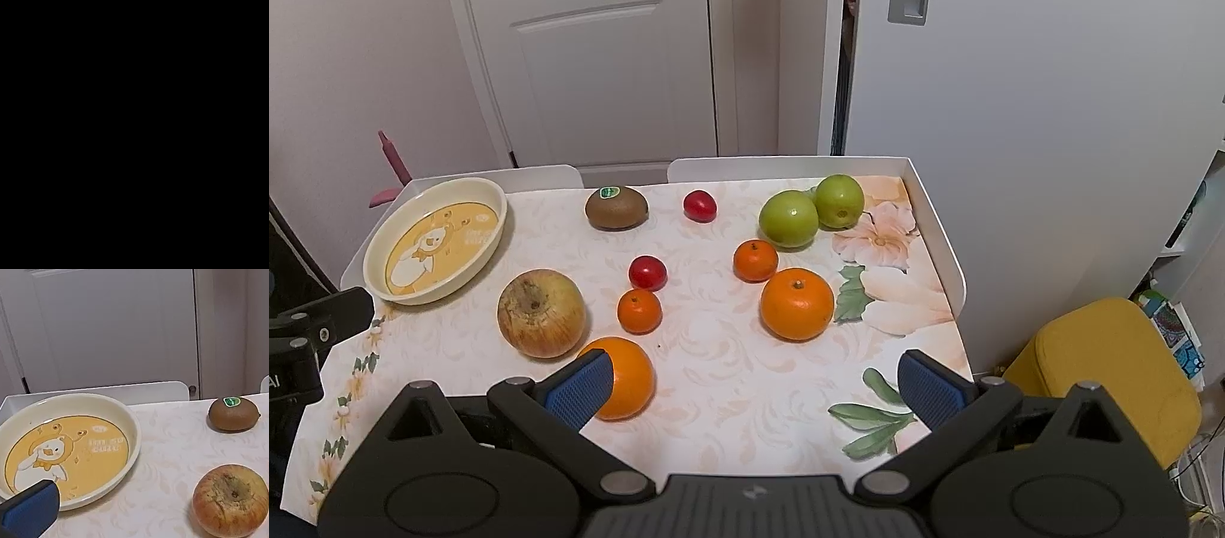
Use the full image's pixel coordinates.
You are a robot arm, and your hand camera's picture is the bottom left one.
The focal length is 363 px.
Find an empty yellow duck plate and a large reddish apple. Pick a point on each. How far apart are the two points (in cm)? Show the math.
Empty yellow duck plate: at (63, 448), depth: about 44.0 cm
Large reddish apple: at (230, 500), depth: about 30.3 cm
Difference in the image plane: about 19.1 cm
Depth difference = 44.0 - 30.3 = 13.7 cm
Straight-line distance = sqrt(difference in the image plane^2 + depth difference^2) = sqrt(19.1^2 + 13.7^2) = 23.5 cm
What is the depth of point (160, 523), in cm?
35.0
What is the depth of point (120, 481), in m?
0.363
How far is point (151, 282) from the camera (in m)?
1.243
